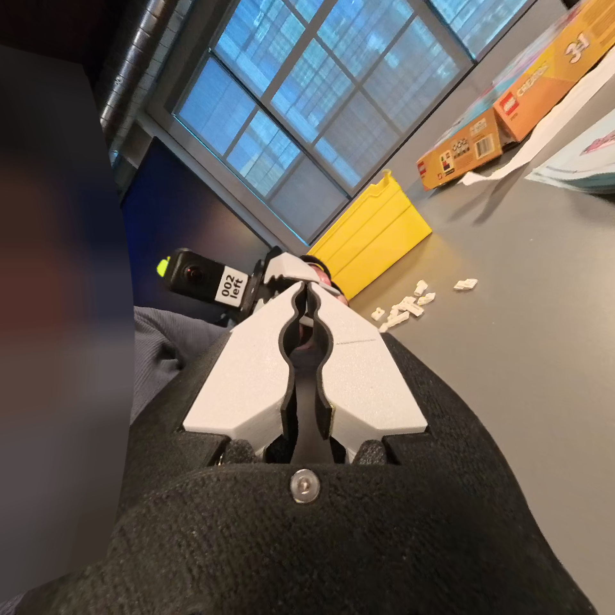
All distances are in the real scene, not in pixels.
The spot at pixel 347,70 to the spot at pixel 610,69, how far? -> They're about 3032 mm apart.
The spot at pixel 228,108 to the spot at pixel 264,504, how far? -> They're about 3523 mm apart.
The spot at pixel 217,368 to the spot at pixel 147,359, how far? -> They're about 324 mm apart.
Compute the depth of the spot at pixel 217,368 in camera coordinates. -> 82 mm or so.
Tell me the distance between the camera and the spot at pixel 610,69. -> The spot at pixel 610,69 sits about 276 mm away.
Camera-wise, the spot at pixel 147,359 or the spot at pixel 228,108, which is closer? -> The spot at pixel 147,359 is nearer.
Need depth of the spot at pixel 347,70 from the camera. -> It's roughly 2509 mm from the lens.
Tell me the distance from the viewpoint to the spot at pixel 264,504. -> About 48 mm.
